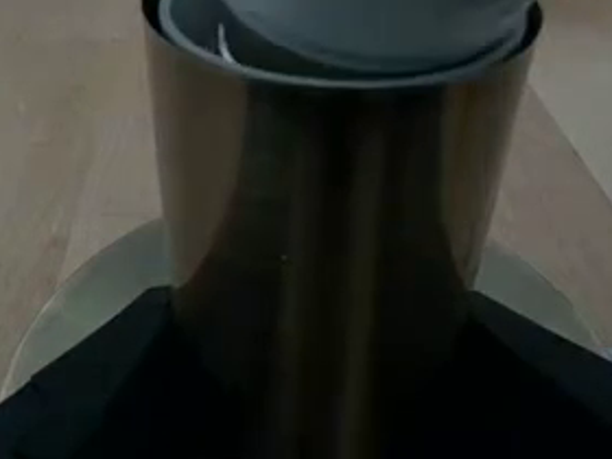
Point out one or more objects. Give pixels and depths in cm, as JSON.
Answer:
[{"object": "brass cylindrical socket", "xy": [339, 217], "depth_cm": 7.1}]

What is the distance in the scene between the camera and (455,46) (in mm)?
66

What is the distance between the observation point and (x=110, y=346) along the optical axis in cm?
8.3

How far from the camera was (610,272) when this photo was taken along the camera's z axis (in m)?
0.173

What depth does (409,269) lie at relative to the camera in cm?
7.8

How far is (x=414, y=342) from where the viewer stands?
85 millimetres

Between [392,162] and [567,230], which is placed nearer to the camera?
[392,162]

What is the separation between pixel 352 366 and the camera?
0.085 meters

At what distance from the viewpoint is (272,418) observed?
0.298ft

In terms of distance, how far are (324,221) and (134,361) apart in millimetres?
27

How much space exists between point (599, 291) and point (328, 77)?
12.3 cm

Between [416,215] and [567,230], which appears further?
[567,230]

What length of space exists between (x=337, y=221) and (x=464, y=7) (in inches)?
0.92

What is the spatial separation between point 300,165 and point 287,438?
42mm

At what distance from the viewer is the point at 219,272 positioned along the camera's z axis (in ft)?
0.259

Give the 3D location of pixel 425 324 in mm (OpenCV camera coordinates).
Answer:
(14, 11, 85)

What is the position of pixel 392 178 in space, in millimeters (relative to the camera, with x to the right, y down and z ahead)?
(8, -5, 69)
